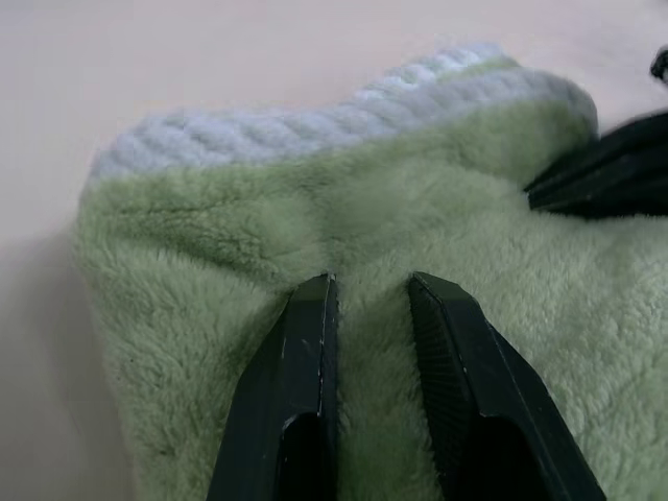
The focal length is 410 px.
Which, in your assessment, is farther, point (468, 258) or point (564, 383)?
point (468, 258)

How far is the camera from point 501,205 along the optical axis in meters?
0.121

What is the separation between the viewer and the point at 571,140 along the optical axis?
12.9cm

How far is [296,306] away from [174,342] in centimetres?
2.5

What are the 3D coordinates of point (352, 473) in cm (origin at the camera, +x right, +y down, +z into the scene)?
(0.3, 4.0, 7.4)

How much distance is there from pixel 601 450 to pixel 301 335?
0.055 m

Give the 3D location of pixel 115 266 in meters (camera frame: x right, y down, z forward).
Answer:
(-0.043, 0.003, 0.081)

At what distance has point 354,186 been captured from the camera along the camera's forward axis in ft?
0.336

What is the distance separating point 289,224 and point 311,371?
41 mm

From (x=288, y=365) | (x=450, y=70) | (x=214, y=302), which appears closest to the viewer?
(x=288, y=365)

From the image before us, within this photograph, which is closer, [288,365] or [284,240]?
[288,365]

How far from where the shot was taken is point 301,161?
0.097 m

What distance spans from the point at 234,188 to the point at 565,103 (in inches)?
4.21

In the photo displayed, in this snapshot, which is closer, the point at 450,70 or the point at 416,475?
the point at 416,475

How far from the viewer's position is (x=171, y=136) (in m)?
0.093

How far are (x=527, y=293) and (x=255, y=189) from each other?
0.070 metres

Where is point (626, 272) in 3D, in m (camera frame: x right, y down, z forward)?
(0.074, 0.005, 0.103)

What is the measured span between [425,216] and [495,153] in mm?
31

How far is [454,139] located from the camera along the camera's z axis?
11.5 centimetres

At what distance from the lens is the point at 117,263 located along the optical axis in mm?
81

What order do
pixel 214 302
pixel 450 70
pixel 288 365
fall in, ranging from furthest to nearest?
pixel 450 70
pixel 214 302
pixel 288 365

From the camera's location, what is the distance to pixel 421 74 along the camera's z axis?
12.9cm

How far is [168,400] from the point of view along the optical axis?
0.244 feet
